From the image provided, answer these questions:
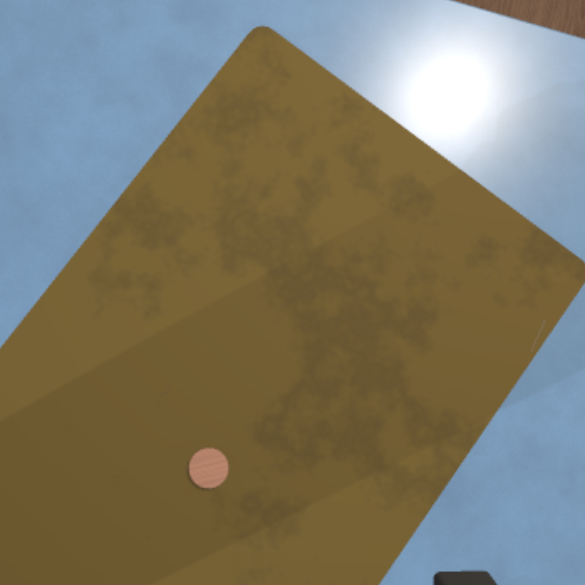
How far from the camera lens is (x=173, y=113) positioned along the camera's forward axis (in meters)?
0.43

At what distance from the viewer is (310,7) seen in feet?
1.48

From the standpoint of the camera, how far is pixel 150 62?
436mm

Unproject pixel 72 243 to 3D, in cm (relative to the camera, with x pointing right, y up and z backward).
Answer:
(-12.0, 2.7, -41.8)

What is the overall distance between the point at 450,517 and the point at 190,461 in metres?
0.15

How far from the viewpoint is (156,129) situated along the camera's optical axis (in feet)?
1.42

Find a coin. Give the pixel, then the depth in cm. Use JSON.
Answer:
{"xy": [208, 468], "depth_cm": 40.9}

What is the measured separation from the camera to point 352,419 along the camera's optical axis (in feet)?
1.39

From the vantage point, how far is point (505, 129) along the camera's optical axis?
0.46m

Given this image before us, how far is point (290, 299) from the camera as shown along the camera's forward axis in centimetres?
42.8

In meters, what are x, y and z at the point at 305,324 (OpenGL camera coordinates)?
(0.007, -0.018, -0.427)

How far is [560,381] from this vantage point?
44.5 centimetres
